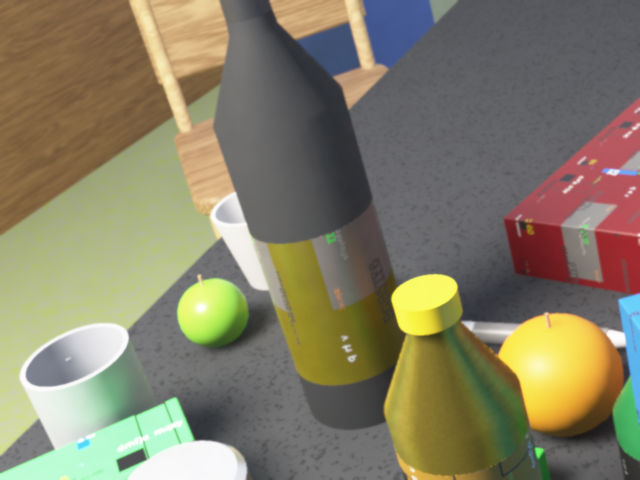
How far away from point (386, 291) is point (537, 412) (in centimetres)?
13.2

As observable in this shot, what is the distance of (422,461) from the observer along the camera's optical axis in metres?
0.46

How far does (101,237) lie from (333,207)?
2.26 meters

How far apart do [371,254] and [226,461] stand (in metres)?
0.19

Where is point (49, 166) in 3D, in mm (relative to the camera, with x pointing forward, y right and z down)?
(3183, -870, -236)

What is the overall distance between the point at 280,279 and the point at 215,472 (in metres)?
0.17

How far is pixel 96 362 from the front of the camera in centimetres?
72.5

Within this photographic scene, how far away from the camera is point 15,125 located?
3069 mm

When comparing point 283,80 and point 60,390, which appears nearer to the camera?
point 283,80

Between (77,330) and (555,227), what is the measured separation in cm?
37.3

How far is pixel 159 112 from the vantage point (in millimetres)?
3585

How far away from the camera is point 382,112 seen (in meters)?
1.27

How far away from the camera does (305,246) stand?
0.64m

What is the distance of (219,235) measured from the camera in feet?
5.27

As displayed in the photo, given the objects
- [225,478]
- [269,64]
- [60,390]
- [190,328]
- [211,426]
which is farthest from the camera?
[190,328]

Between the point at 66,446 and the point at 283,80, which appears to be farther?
the point at 66,446

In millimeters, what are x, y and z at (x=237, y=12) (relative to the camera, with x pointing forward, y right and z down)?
(601, -50, -138)

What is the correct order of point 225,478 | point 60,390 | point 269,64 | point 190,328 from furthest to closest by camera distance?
point 190,328 → point 60,390 → point 269,64 → point 225,478

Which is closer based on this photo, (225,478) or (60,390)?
(225,478)

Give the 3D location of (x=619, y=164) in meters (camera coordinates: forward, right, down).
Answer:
(0.836, 0.253, -0.064)

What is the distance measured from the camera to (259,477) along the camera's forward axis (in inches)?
27.11

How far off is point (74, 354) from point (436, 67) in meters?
0.80

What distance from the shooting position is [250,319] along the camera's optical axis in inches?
34.97
